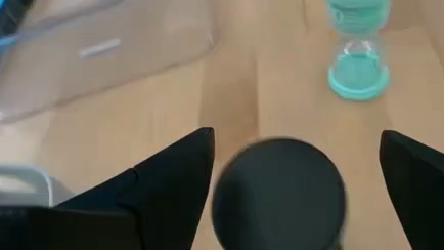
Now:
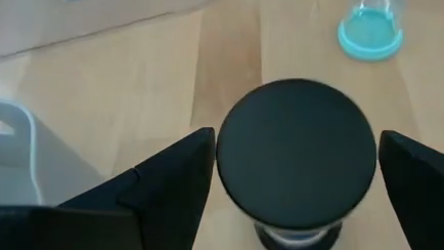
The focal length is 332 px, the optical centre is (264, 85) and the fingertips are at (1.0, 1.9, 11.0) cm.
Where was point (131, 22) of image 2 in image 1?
[140, 75]
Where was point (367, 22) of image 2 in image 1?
[353, 64]
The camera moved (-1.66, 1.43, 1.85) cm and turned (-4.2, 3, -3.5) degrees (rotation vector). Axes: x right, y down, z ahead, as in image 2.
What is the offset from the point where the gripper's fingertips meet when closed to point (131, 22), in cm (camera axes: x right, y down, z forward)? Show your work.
Match in image 1: (140, 75)
Lens distortion: small
Corrected for the turn = (140, 75) rotated by (4.2, -3, 3.5) degrees = (121, 42)
Shift in y = 42 - 22 = 20 px
Pixels from centre = 42 - 85 = -43 px
Depth = (focal length · move down - pixels from centre · move ahead) / shift = (332 · 1.43 - (-43) · 1.85) / 20 = (474.76 - (-79.55)) / 20 = 554.31 / 20 = 27.7 cm
Right of the camera = (x - centre x) · depth / focal length = (131 - 264) · 27.7 / 332 = -11.1 cm
Down from the camera = (y - centre y) · depth / focal length = (22 - 85) · 27.7 / 332 = -5.3 cm
From the fingertips = (right, down, depth) - fingertips = (-11.1, -5.3, 27.7) - (1.0, 1.9, 11.0) = (-12.1, -7.2, 16.7) cm
Between the fingers? no
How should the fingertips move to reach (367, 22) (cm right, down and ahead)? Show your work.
Match in image 1: (353, 64)
Lens distortion: small
Corrected for the turn = (353, 64) rotated by (4.2, -3, 3.5) degrees = (337, 45)
Shift in x = 337 - 367 = -30 px
Pixels from centre = 337 - 264 = 73 px
Depth = (focal length · move right - pixels from centre · move ahead) / shift = (332 · (-1.66) - 73 · 1.85) / (-30) = (-551.12 - 135.05) / (-30) = -686.17 / (-30) = 22.9 cm
Right of the camera = (x - centre x) · depth / focal length = (367 - 264) · 22.9 / 332 = 7.1 cm
Down from the camera = (y - centre y) · depth / focal length = (22 - 85) · 22.9 / 332 = -4.3 cm
From the fingertips = (right, down, depth) - fingertips = (7.1, -4.3, 22.9) - (1.0, 1.9, 11.0) = (6.1, -6.2, 11.9) cm
Between the fingers? no
